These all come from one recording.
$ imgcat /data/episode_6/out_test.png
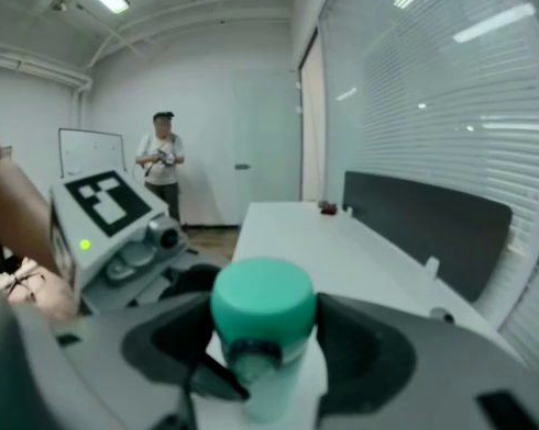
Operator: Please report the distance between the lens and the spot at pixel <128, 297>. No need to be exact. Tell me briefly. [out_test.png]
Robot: Close to 8 centimeters.
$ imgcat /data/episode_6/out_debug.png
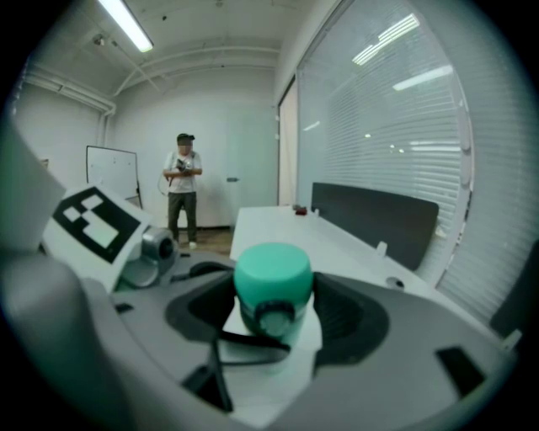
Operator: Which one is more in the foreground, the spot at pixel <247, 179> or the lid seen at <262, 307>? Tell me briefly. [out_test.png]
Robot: Should be the lid seen at <262, 307>.
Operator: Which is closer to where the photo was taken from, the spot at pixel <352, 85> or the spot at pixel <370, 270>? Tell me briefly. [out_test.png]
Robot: The spot at pixel <370, 270>, it seems.
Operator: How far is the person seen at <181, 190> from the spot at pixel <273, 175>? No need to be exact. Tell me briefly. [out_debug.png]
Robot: Straight line: 150 centimeters.
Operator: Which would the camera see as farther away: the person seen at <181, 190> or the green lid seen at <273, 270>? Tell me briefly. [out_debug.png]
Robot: The person is more distant.
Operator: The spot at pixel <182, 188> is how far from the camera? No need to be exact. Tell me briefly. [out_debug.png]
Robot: Somewhere near 152 centimeters.
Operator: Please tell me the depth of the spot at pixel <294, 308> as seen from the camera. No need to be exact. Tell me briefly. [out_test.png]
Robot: About 7 centimeters from the camera.
